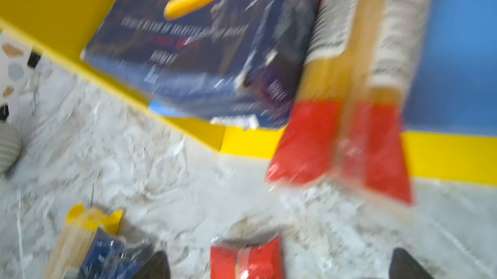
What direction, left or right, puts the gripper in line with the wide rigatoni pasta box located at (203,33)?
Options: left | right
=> left
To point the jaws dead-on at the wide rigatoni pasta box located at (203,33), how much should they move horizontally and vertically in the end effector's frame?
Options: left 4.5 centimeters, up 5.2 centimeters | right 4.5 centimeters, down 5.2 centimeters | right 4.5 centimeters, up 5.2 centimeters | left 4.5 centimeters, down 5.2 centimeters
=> left 4.5 centimeters, up 5.2 centimeters
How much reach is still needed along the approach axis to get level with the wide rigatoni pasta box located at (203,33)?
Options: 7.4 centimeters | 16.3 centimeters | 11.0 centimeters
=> 11.0 centimeters
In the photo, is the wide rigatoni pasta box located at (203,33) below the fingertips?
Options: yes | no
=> no
